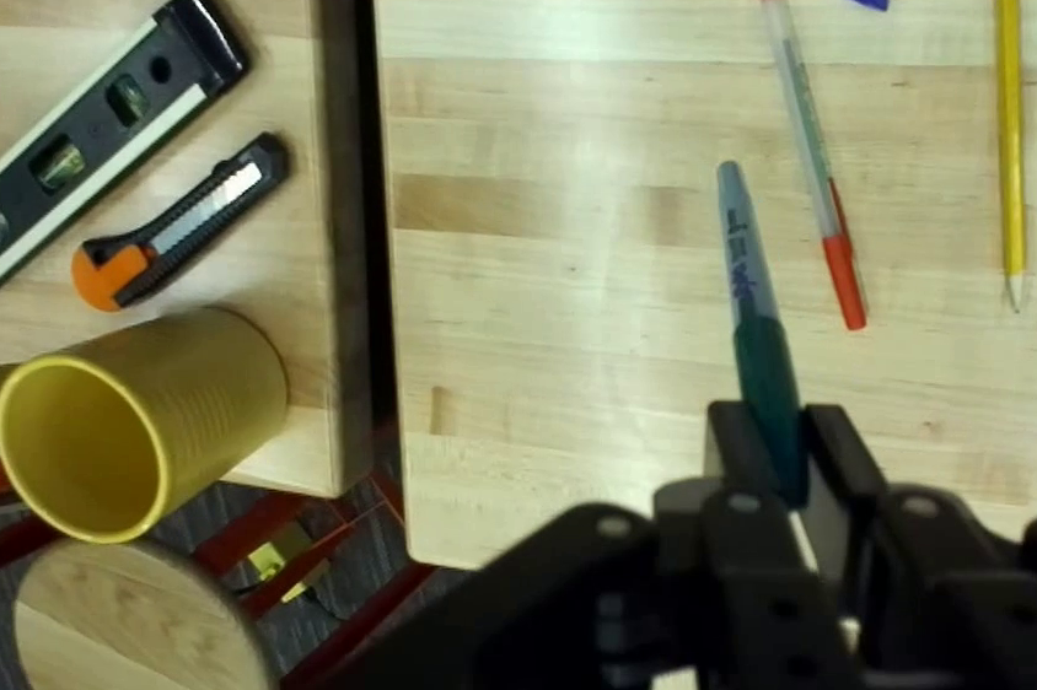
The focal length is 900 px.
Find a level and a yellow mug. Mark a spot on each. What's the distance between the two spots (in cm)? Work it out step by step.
Level: at (85, 149), depth ≈ 43.4 cm
Yellow mug: at (202, 399), depth ≈ 40.5 cm
Gap in the image plane ≈ 13.9 cm
Depth gap = 43.4 - 40.5 = 2.9 cm
Straight-line distance = √(gap in the image plane² + depth gap²) = √(13.9² + 2.9²) = 14.2 cm
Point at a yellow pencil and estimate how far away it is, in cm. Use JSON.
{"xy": [1008, 112], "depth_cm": 34.9}
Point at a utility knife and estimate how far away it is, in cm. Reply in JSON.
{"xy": [183, 222], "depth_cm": 44.1}
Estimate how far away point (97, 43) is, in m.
0.439
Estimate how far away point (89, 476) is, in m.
0.415
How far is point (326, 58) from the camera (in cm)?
42.0
